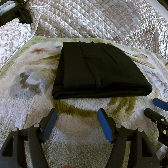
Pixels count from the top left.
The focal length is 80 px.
How far is the floral fleece blanket at <78, 135> from where the picture was taken? Give it in centimeters. Number only.
9.0
the depth at the spot at pixel <95, 30>? Give it in centimeters. Number only.
37.0
How far does the camera sit from the spot at pixel <120, 64>? Give it in centimeters. Number only.
16.2
Can you see whether the spot at pixel <103, 133> or the spot at pixel <102, 33> is farther from the camera?
spot at pixel <102, 33>
Between the spot at pixel <103, 133> and the floral fleece blanket at <78, 135>, what's the distance? Give it in centimeters. Number only.
3.6
need distance the spot at pixel <87, 83> to the spot at pixel <102, 33>
Give it in centimeters. Number only.
40.5
How much distance separates the camera from the spot at pixel <30, 58>? Give it in centimeters. Number only.
19.9
